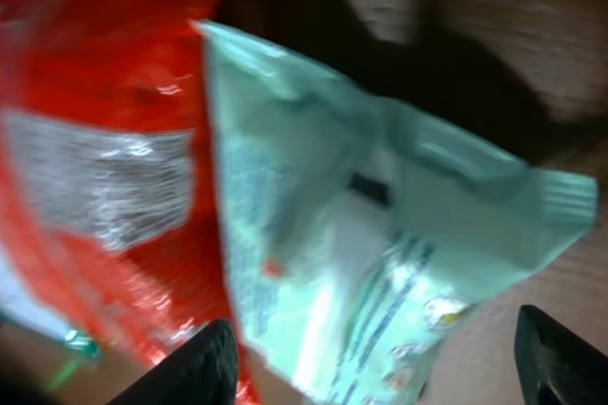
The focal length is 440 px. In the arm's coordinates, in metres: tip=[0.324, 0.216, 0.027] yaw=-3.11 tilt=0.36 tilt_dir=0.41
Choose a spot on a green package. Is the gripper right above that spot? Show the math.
Green package: at (391, 220)
Going straight down, the gripper lands at: (371, 332)
Error right in the picture ≈ 0.003 m
Error up in the picture ≈ 0.031 m
Picture right, in the arm's axes = (cos(yaw), sin(yaw)) = (cos(-3.11), sin(-3.11)) = (-1.000, -0.032)
Picture up, in the arm's axes = (-sin(yaw), cos(yaw)) = (0.032, -1.000)
Move = error right · picture right + error up · picture up = 0.003 · (-1.000, -0.032) + 0.031 · (0.032, -1.000) = (-0.002, -0.031) m
New position = tip + move = (0.324, 0.216) + (-0.002, -0.031) = (0.322, 0.185) m
Distance to move = √((-0.002)² + (-0.031)²) = 0.031 m
Lined up (within 0.02 m)? 0.031 ≥ 0.02, so no
